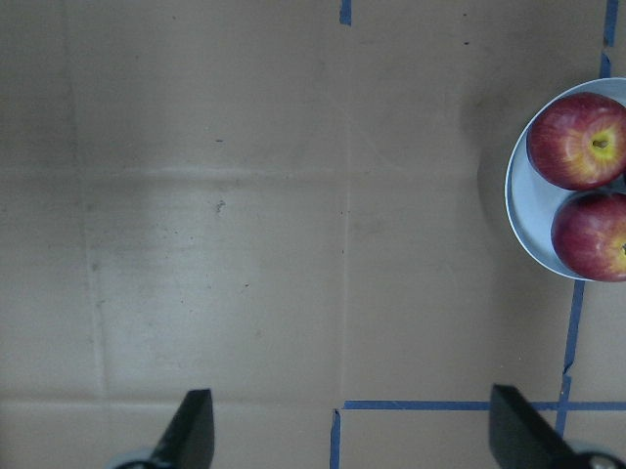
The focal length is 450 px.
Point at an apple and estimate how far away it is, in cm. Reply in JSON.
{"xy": [577, 137], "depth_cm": 34.7}
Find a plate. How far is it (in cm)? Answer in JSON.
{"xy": [533, 199], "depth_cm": 41.6}
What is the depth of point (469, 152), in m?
0.42
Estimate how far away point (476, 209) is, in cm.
42.9
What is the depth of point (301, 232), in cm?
43.4
